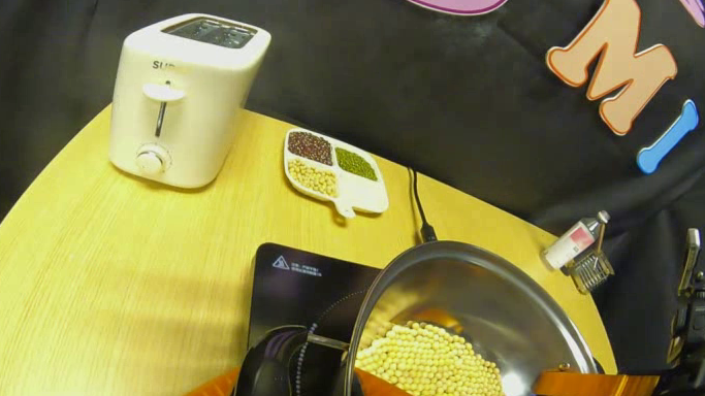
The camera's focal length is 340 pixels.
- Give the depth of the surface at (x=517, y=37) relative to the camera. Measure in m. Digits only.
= 0.422
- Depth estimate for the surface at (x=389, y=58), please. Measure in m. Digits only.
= 0.458
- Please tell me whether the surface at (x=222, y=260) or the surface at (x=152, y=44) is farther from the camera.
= surface at (x=222, y=260)
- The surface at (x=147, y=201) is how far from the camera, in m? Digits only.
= 0.257
